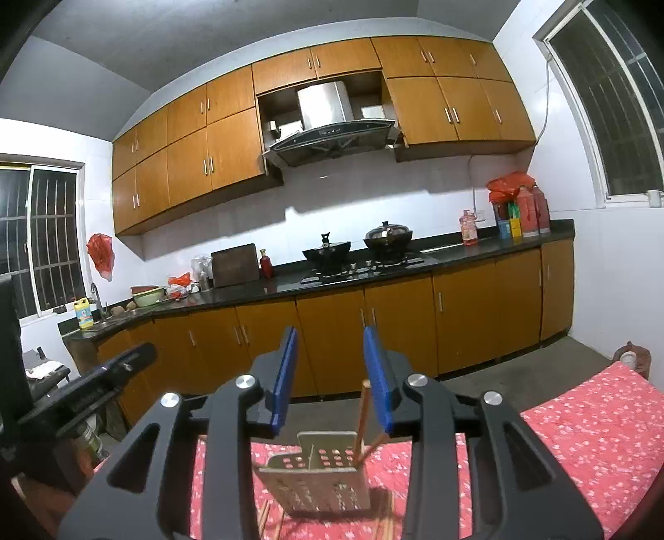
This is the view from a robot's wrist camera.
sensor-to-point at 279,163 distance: 171 centimeters.
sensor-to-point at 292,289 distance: 139 centimeters.
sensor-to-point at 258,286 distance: 169 centimeters.
